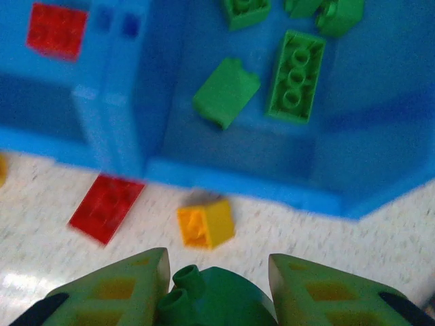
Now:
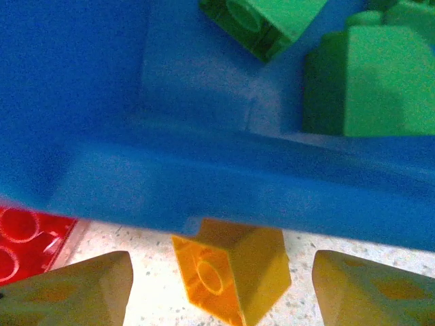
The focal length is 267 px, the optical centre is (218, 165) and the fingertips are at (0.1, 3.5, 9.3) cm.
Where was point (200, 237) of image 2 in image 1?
[192, 206]
